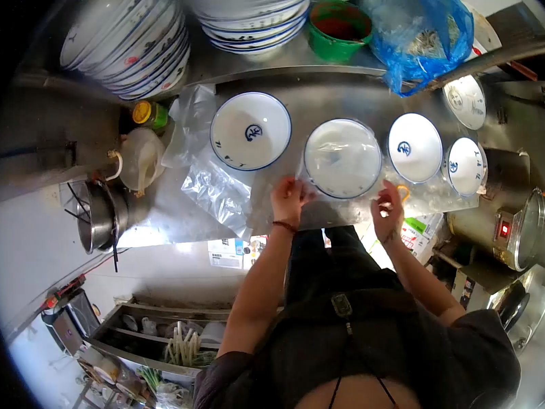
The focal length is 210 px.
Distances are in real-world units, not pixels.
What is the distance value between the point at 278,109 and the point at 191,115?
21.8 cm

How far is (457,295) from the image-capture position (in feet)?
2.975

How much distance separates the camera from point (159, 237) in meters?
0.597

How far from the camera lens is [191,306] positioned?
1.574m

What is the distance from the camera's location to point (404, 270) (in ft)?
1.144

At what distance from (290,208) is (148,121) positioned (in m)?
0.443

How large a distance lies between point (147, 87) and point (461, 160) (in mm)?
868

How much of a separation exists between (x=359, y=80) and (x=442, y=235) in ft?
5.103

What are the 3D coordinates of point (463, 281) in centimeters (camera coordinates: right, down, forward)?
(122.3, 49.2, 86.9)

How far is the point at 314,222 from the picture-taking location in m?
0.552

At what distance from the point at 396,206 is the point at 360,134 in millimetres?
179

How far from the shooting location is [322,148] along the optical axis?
0.436 meters

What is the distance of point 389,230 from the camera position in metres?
0.378

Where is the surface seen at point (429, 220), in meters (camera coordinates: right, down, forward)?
(1.224, 0.109, 1.313)

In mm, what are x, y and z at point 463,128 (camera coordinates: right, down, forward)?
(648, -286, 466)

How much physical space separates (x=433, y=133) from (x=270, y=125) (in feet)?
1.590

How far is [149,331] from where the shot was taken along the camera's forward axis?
1367 mm

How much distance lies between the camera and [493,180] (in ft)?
2.728
